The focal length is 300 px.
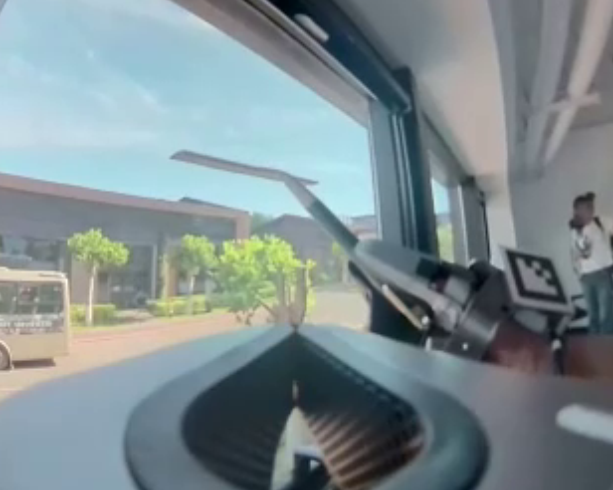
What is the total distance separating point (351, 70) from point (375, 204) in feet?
1.012

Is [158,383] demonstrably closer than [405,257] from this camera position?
Yes

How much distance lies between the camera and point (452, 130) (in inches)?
43.50

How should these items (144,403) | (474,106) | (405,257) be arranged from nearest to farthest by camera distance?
(144,403), (405,257), (474,106)

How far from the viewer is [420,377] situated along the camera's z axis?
0.260 ft

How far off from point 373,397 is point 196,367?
4.8 cm

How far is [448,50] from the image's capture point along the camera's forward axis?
623mm

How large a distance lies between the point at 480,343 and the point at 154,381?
23.0 cm

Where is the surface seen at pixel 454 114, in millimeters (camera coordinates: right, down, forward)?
(545, -454, 969)

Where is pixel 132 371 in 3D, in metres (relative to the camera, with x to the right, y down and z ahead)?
(-0.047, 0.036, 0.075)

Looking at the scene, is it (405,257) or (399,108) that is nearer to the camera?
(405,257)

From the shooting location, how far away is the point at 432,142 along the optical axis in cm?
114.5

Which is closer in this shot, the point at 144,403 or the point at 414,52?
the point at 144,403

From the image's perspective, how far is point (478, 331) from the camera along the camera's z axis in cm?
22.0

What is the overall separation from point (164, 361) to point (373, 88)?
628 millimetres

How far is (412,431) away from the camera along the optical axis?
67 mm

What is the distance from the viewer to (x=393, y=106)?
25.97 inches

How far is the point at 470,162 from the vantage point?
1514 millimetres

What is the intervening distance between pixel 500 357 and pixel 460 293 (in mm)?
59

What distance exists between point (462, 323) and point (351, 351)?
17.3 centimetres

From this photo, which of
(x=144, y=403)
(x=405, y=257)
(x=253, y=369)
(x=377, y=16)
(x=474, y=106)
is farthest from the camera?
(x=474, y=106)

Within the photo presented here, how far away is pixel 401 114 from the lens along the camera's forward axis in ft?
2.242

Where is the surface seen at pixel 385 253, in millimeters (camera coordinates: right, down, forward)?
(71, 9, 272)
